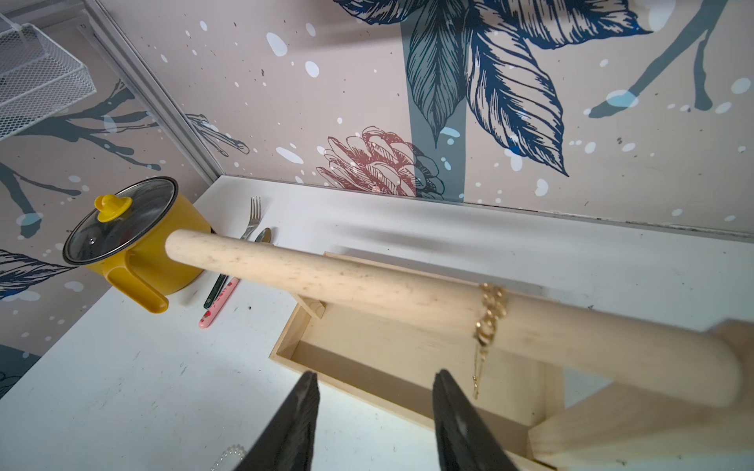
> Does the left side of the frame lie nearer to the dowel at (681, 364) than the right side does?
no
> If x were measured leftward from the right edge, which of the dowel and the image centre would have the higher x, the centre or the object?
the centre
